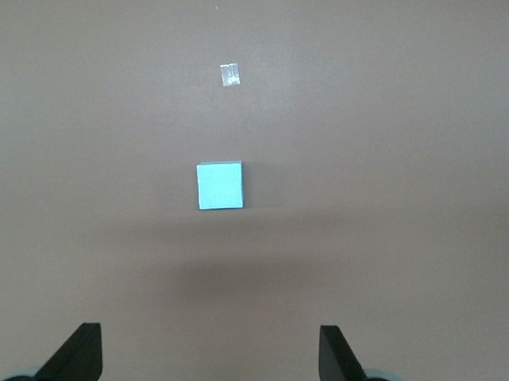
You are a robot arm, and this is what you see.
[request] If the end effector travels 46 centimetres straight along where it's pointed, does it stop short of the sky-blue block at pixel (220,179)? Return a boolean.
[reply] false
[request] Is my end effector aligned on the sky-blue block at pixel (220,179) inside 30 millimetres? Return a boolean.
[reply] false
